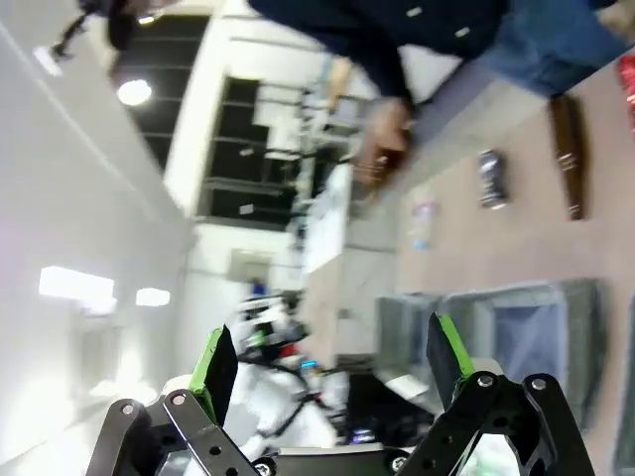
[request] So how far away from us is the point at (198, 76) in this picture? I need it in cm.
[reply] Approximately 525 centimetres.
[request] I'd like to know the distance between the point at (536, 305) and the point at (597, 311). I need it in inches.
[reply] Looks like 5 inches.
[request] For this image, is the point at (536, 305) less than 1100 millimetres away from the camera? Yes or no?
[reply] Yes
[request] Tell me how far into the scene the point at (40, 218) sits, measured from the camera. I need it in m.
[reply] Maybe 1.79 metres.
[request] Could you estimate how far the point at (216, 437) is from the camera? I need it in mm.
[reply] 86 millimetres from the camera.
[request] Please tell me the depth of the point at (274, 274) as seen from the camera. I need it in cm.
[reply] Estimated at 625 centimetres.
